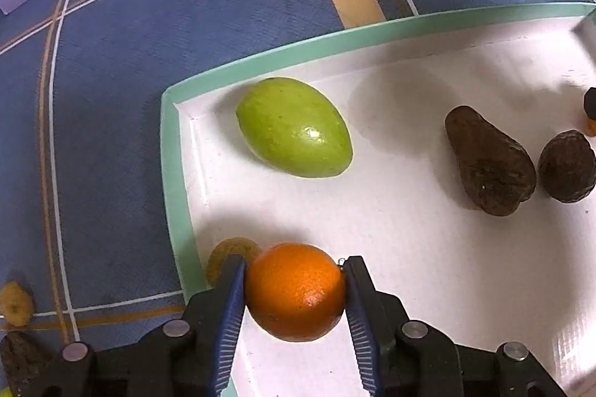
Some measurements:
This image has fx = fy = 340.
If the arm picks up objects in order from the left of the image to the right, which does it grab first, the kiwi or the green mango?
the kiwi

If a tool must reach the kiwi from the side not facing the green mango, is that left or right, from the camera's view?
left

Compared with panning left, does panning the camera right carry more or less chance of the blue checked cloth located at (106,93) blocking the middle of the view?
less

